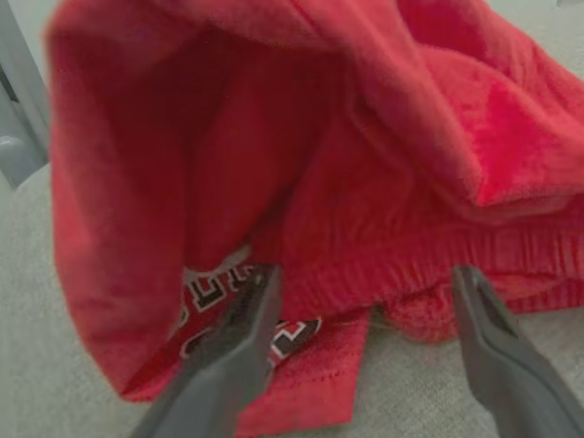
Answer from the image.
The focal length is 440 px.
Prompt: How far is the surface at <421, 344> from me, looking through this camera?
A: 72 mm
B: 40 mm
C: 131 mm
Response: C: 131 mm

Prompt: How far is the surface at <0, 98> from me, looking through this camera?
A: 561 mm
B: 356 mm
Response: A: 561 mm

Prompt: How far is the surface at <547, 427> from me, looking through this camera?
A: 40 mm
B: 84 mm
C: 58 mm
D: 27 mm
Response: C: 58 mm

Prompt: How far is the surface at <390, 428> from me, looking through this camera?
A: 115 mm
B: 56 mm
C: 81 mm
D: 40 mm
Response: A: 115 mm

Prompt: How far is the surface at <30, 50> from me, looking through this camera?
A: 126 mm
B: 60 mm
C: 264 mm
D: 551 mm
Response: D: 551 mm

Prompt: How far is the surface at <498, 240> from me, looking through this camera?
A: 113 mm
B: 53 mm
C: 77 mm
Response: A: 113 mm

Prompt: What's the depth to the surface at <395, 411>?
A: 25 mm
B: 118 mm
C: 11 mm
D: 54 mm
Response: B: 118 mm

